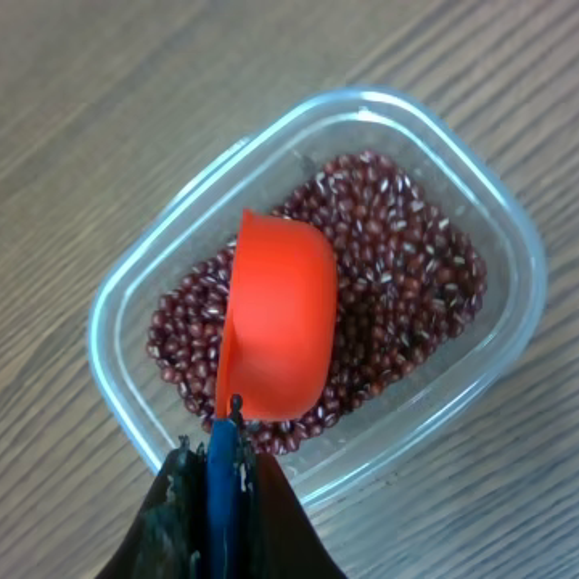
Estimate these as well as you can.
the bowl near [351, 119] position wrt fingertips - right 4.0 centimetres, then up 4.8 centimetres, then forward 12.5 centimetres
